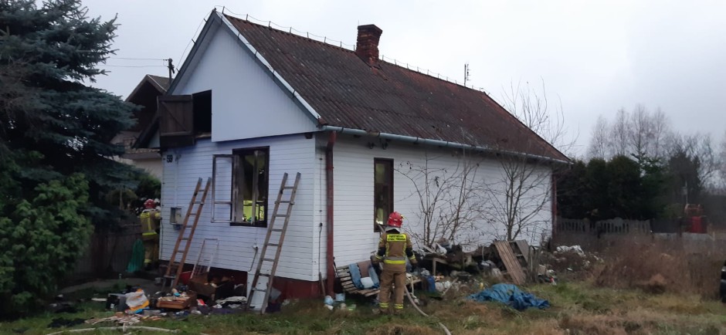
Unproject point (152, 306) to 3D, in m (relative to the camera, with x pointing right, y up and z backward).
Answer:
(-3.81, -2.52, -10.52)

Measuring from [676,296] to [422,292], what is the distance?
16.1 feet

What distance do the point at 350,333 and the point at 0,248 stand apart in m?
5.63

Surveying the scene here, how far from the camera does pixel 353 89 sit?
42.5 ft

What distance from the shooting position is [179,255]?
1278 cm

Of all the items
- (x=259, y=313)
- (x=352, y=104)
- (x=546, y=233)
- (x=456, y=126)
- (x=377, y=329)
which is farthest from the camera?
(x=546, y=233)

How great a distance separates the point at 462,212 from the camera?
46.4 ft

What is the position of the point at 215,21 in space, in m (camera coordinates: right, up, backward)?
(-3.08, 3.03, -12.10)

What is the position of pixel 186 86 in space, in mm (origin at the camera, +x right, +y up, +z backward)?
(-3971, 1816, -13078)

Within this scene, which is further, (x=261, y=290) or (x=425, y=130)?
(x=425, y=130)

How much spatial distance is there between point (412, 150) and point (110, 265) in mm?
7684

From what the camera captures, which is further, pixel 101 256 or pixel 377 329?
pixel 101 256

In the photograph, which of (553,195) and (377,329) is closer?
(377,329)

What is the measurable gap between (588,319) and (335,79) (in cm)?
725

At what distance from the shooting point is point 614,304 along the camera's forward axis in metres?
10.4

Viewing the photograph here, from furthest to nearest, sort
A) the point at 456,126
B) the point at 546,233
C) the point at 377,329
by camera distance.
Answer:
the point at 546,233
the point at 456,126
the point at 377,329

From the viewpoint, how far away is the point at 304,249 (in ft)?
34.2

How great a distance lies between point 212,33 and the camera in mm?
12289

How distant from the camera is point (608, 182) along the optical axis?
66.7 ft

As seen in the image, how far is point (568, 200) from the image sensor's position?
21.2 m

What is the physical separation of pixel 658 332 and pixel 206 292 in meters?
7.62

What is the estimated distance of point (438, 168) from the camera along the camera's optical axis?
527 inches

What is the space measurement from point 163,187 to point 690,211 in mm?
25472
